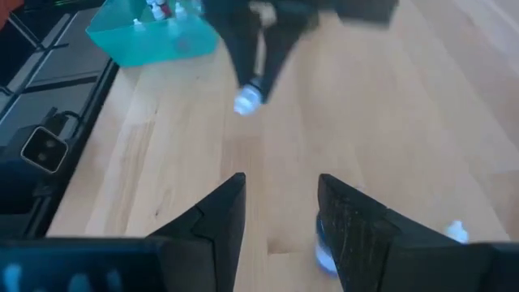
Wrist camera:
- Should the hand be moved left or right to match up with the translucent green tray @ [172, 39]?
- left
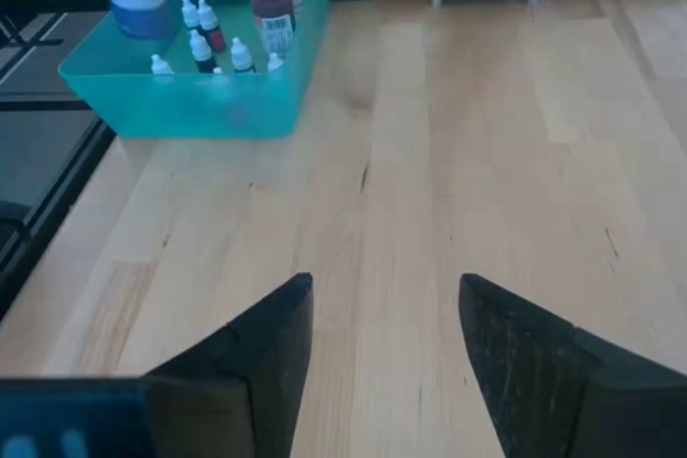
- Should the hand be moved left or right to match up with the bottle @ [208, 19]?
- left
